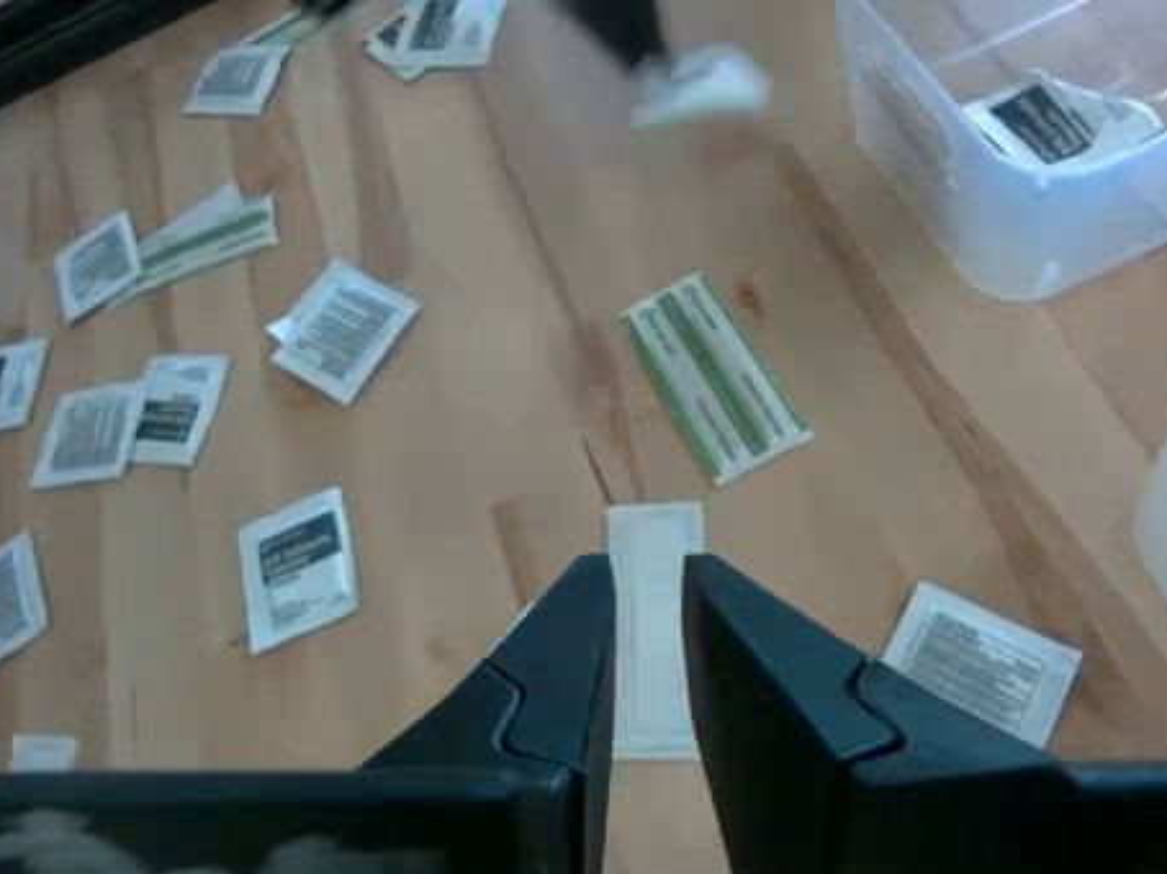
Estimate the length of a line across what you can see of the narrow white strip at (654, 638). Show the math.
Actual size ≈ 8.9 cm
Endpoints: (654, 505), (654, 759)
Size in the image = 759 − 505 = 254 px
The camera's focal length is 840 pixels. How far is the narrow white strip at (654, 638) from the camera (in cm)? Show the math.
Distance = focal length × actual size / size in the image = 840 × 8.9 / 254 = 29.4 cm
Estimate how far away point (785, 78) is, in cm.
37.9
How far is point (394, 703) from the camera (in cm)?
30.9
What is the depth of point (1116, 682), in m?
0.251
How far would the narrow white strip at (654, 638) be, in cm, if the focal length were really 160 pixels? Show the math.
Distance = focal length × actual size / size in the image = 160 × 8.9 / 254 = 5.6 cm
